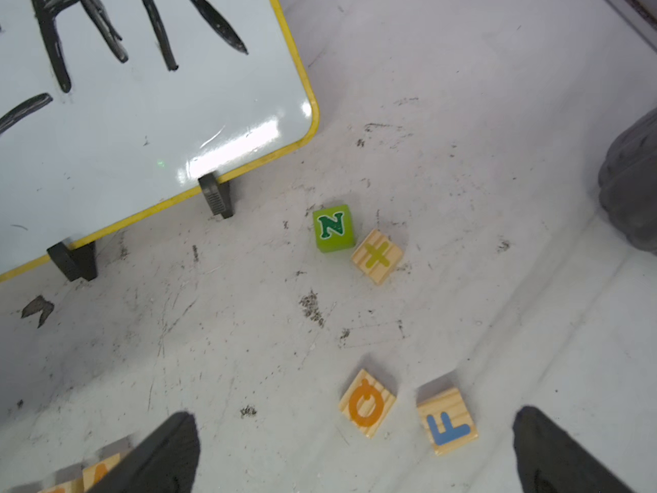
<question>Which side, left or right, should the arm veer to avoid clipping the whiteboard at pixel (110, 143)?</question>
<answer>right</answer>
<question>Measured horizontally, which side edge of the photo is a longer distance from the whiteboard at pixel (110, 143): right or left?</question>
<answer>right</answer>
